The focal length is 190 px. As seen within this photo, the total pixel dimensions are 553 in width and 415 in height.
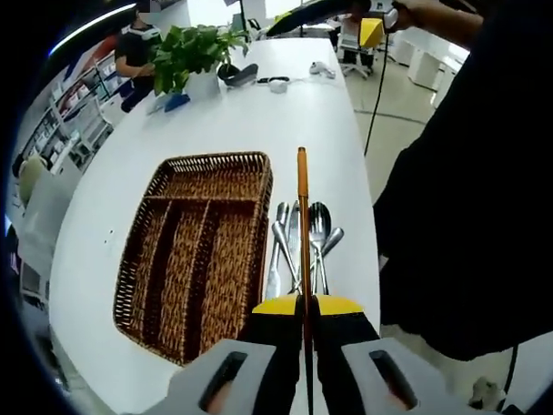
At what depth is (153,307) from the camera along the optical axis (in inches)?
9.42

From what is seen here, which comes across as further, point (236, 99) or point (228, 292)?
point (236, 99)

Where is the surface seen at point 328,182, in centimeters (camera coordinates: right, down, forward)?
(9.5, -4.6, 34.1)

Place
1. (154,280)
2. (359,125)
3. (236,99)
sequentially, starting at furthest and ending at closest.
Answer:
(359,125) → (236,99) → (154,280)

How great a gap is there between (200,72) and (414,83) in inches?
130.84

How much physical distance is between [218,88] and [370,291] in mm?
812

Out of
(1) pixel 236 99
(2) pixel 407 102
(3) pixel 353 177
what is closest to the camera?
(3) pixel 353 177

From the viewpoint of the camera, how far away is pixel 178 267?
286 mm

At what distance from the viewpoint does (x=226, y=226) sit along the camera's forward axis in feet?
1.030

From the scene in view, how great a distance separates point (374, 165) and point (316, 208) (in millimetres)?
1193

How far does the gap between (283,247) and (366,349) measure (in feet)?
0.783

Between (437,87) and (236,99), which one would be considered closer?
(236,99)

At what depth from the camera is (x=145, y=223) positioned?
0.324 m

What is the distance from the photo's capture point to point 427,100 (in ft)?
5.752

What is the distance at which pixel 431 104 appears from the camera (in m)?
1.702

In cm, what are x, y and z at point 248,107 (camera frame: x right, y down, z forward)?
(-9.0, -29.7, 51.7)

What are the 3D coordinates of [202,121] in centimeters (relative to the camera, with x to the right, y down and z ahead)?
(-23.3, -26.1, 51.6)

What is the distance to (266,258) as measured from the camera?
0.284m

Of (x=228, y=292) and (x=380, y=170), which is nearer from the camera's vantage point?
(x=228, y=292)

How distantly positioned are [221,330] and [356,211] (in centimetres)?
28.8

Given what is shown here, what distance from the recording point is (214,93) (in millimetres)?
625

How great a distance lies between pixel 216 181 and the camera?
0.370 metres

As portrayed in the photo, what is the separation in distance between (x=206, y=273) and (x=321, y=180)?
257mm
